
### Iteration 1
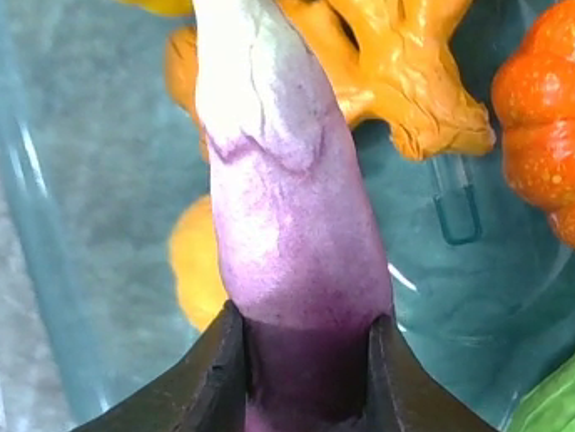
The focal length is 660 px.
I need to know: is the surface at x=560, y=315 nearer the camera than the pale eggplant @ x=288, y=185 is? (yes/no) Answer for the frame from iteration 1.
No.

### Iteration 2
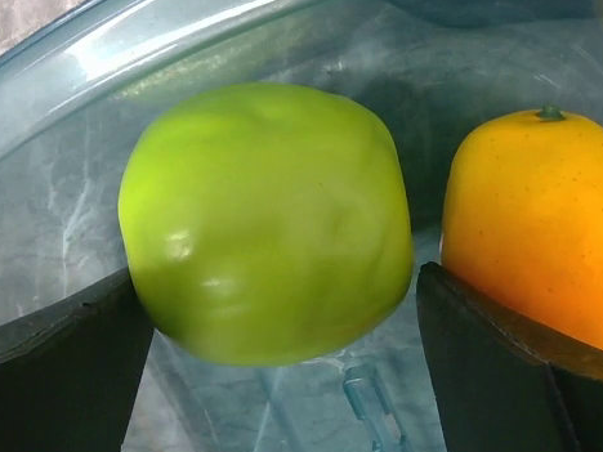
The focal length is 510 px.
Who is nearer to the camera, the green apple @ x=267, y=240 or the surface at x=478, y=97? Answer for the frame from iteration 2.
green apple @ x=267, y=240
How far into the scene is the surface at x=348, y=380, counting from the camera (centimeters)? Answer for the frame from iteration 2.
20.5

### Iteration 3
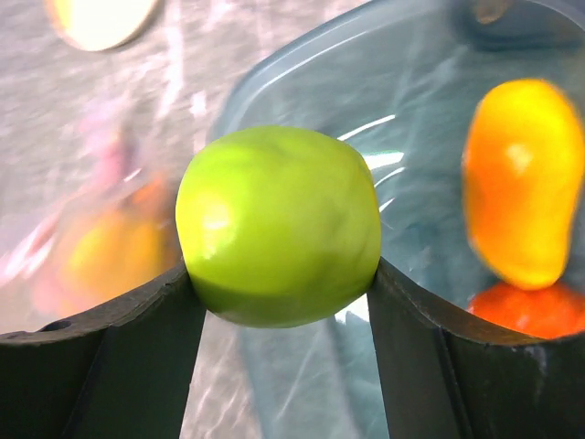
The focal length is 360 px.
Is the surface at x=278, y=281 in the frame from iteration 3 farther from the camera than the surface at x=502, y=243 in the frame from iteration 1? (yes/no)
No.
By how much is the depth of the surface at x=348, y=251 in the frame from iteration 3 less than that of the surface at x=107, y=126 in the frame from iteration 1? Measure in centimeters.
18.7

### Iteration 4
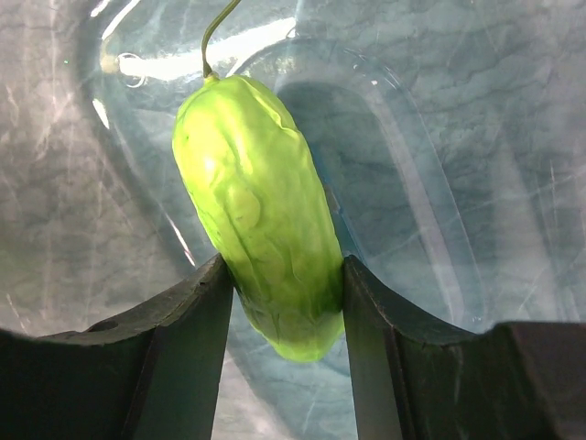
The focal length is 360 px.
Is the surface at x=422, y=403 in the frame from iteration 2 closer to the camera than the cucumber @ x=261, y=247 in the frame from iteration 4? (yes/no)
No.
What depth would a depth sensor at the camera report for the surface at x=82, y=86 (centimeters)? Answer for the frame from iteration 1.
30.3
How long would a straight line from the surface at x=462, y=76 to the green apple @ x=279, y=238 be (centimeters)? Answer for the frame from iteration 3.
21.9
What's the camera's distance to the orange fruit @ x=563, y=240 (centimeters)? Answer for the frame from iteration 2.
10.7
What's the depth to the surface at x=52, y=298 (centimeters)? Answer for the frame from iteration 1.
32.7
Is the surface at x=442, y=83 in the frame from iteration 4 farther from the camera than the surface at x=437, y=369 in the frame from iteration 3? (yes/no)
Yes.
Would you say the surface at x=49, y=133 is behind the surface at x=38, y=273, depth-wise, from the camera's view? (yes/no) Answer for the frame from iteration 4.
No.
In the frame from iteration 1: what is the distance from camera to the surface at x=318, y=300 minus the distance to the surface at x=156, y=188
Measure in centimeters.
-16.2
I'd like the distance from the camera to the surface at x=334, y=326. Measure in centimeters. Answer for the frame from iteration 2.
11.7
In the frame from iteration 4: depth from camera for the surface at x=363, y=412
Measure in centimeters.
9.3
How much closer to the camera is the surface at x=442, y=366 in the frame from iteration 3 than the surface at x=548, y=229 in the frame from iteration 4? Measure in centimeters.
8.8
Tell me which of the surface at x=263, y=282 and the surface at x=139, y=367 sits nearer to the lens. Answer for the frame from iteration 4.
surface at x=139, y=367
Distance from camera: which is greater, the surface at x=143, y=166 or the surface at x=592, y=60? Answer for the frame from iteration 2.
surface at x=592, y=60
